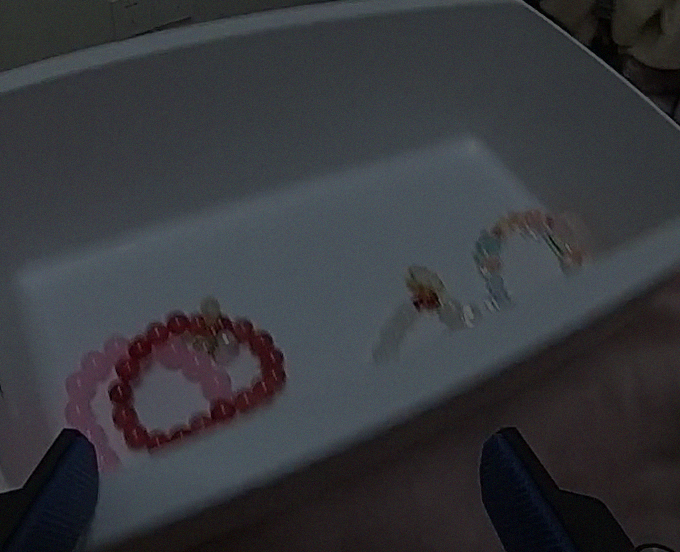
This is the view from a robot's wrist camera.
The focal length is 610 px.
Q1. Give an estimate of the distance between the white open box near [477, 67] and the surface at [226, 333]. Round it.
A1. 20 centimetres

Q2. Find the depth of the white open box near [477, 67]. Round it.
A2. The camera is 32 centimetres from the white open box near [477, 67].

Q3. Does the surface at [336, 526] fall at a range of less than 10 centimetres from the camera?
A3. no

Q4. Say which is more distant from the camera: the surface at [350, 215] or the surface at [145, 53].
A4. The surface at [350, 215], it's more distant.

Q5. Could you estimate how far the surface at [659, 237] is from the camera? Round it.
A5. About 18 centimetres from the camera.

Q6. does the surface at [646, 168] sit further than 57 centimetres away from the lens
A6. no

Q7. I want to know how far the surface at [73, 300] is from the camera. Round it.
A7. It's about 26 centimetres away.

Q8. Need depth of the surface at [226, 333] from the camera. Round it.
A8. Maybe 25 centimetres.

